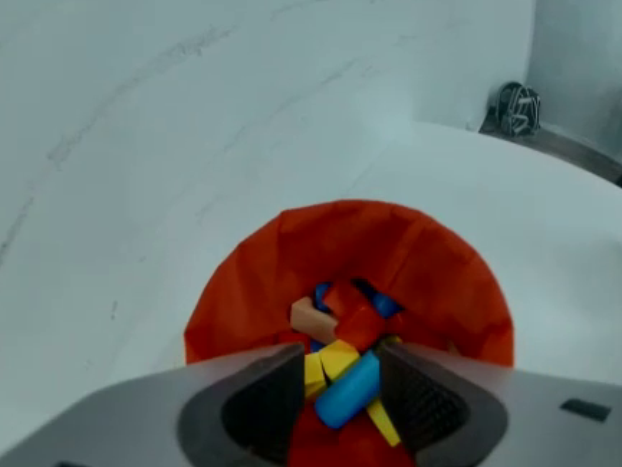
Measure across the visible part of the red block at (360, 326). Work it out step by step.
Actual span ≈ 3.3 cm
Opposite edges: (346, 342), (376, 311)
Apparent span = √((376 - 346)² + (342 - 311)²) = 43 px
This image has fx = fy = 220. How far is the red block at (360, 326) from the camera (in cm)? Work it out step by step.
Distance from the camera = focal length × actual span / apparent span = 220 × 3.3 / 43 = 16.9 cm
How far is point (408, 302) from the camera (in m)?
0.14
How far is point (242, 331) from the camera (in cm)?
13.2
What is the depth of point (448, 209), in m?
0.34
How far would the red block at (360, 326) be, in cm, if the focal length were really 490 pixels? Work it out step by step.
Distance from the camera = focal length × actual span / apparent span = 490 × 3.3 / 43 = 37.6 cm
